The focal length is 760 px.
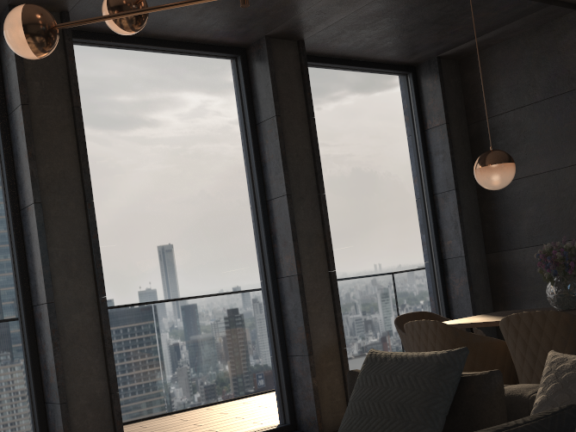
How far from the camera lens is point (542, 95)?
6545 mm

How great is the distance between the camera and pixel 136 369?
5024 millimetres

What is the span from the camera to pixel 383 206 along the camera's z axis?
22.0 feet

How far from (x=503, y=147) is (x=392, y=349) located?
2.05 meters

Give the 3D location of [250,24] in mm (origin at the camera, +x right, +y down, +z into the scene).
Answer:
(-266, -1354, 5554)

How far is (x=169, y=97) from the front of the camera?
18.2 ft

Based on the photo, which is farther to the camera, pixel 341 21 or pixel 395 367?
pixel 341 21

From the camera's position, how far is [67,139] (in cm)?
474

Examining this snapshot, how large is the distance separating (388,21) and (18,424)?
12.8 ft

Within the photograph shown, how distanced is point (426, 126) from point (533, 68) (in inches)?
40.5

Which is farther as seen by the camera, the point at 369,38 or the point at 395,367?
the point at 369,38

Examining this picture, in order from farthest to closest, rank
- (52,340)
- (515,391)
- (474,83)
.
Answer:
1. (474,83)
2. (52,340)
3. (515,391)

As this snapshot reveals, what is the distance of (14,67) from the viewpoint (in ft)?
15.1

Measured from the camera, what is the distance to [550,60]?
21.3 ft

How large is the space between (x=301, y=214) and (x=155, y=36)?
65.3 inches

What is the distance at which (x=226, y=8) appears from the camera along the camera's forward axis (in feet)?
17.0

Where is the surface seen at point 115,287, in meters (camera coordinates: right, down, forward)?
(-1.15, 0.48, 5.04)

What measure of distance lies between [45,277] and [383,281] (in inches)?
122

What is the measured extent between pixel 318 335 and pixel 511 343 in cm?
230

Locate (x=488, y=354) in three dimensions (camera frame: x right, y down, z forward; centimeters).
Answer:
(101, 70, 383)

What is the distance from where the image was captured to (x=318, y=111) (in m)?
6.42

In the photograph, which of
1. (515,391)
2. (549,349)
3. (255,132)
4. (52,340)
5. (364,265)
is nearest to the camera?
(515,391)

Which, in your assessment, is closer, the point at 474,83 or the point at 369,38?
the point at 369,38
